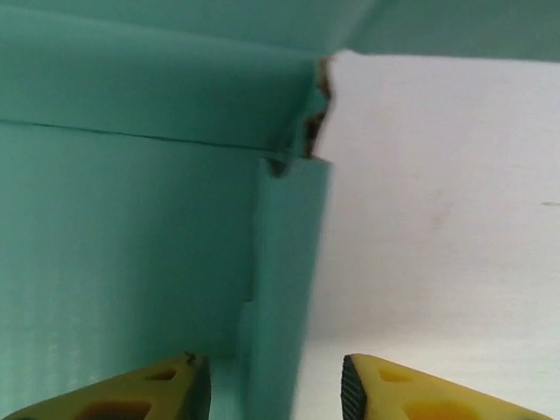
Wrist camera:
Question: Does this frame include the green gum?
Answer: no

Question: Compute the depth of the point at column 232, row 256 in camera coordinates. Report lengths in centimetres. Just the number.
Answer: 9.5

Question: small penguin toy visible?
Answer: no

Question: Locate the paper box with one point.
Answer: column 86, row 238

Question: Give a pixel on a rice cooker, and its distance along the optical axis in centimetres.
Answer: rice cooker not visible

